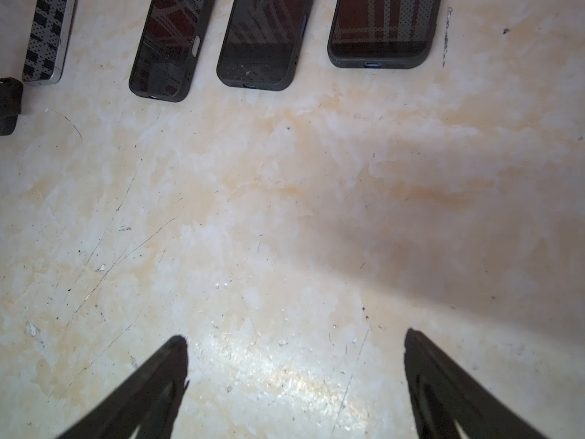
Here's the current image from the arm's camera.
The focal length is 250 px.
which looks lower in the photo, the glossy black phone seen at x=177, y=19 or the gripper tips The gripper tips
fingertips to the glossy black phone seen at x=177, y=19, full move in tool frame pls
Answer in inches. 4.5 left / 5.5 up / 9.5 forward
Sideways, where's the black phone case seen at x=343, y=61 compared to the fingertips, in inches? 1.5 right
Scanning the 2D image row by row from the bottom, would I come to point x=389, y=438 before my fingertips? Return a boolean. True
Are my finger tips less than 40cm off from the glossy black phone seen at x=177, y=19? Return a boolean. True
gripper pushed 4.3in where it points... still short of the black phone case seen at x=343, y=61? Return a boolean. True
